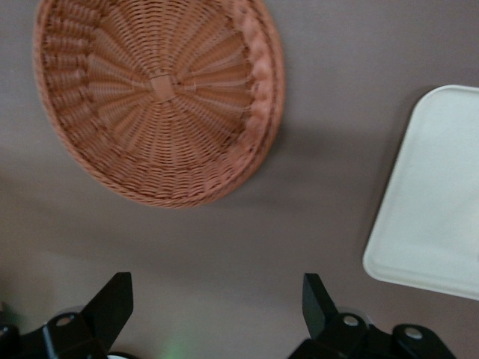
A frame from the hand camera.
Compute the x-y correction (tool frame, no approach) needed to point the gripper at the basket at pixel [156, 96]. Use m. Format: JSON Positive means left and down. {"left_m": 0.094, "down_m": -0.126}
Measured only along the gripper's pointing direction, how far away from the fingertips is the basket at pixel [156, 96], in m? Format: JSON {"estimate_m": 0.227}
